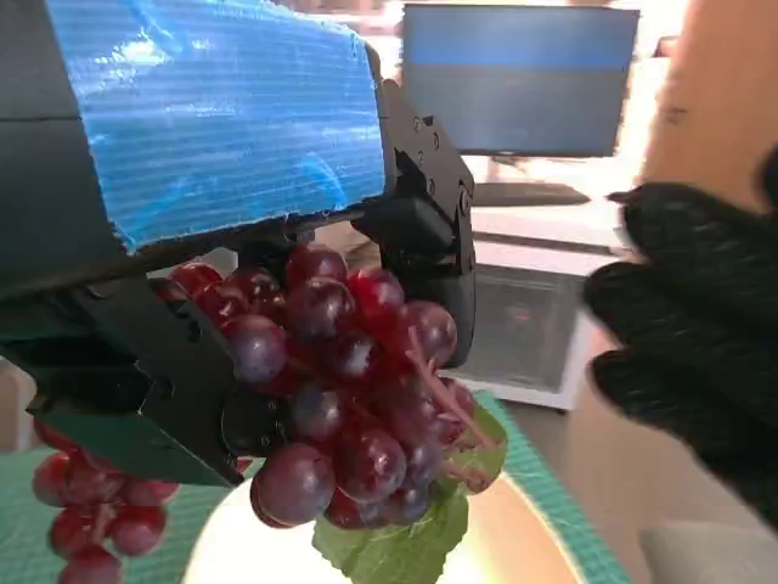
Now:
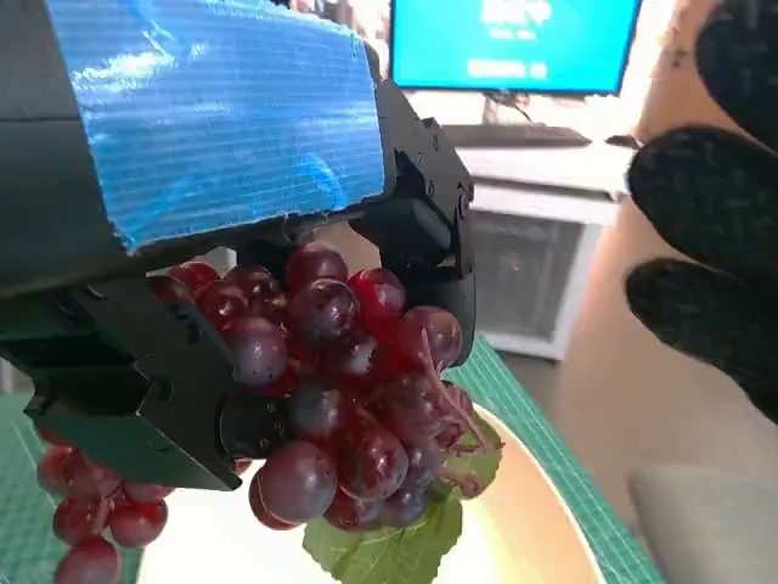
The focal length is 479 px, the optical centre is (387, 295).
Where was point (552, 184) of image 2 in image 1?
[554, 239]
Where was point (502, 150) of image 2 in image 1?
[505, 206]
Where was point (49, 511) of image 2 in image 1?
hidden
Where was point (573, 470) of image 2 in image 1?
[577, 525]
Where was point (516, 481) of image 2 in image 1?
[521, 535]
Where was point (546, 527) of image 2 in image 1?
[551, 581]
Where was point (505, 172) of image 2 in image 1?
[508, 227]
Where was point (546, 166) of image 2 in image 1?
[548, 222]
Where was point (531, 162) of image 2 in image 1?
[534, 218]
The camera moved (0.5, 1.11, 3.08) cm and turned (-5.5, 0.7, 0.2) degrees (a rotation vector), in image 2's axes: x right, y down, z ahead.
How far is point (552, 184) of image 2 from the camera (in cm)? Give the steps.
Same point in image 1: (554, 239)
Lens distortion: small
Corrected for the turn = (554, 239) rotated by (5.5, -0.7, -0.2) degrees = (550, 191)
Parallax in y = 191 - 184 = 7 px, too small to triangulate
Estimated depth: about 111.9 cm
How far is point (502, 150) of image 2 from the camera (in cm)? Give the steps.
Same point in image 1: (505, 206)
Lens distortion: small
Corrected for the turn = (505, 206) rotated by (5.5, -0.7, -0.2) degrees = (501, 157)
Parallax in y = 157 - 150 = 7 px, too small to triangulate
Estimated depth: about 116.0 cm
